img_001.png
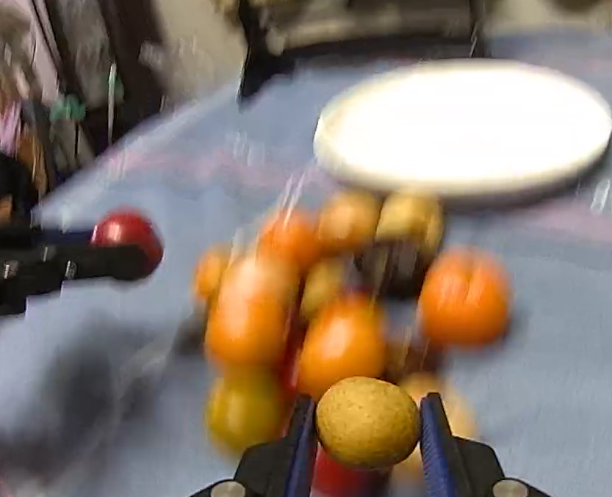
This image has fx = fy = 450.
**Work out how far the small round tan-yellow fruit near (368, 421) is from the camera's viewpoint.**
10.4 cm, roughly.

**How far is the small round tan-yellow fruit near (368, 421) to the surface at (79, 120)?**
Straight line: 209.2 cm.

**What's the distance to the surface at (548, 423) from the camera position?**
I'd estimate 16.3 cm.

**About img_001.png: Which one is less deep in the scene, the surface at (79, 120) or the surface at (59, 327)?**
Looks like the surface at (59, 327).

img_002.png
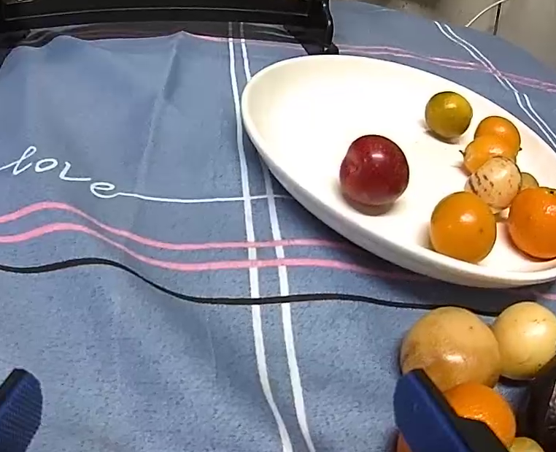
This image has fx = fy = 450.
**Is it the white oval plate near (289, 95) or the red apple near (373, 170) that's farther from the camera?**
The white oval plate lies farther out.

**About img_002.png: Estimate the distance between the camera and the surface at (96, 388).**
Around 15.3 cm.

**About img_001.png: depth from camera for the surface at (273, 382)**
It's roughly 19.6 cm from the lens.

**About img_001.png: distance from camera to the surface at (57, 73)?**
Close to 180.4 cm.

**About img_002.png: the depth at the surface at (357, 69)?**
The surface at (357, 69) sits about 36.8 cm away.

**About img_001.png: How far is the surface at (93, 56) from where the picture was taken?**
161.9 cm from the camera.

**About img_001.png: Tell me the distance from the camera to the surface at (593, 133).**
It's about 31.1 cm away.

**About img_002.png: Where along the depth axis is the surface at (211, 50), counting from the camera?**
I'd estimate 41.8 cm.

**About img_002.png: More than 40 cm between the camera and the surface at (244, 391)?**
Nope

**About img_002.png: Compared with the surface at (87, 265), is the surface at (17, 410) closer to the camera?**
Yep

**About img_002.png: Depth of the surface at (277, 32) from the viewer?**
Depth: 50.1 cm.

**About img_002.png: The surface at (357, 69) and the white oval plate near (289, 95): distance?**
8.5 cm

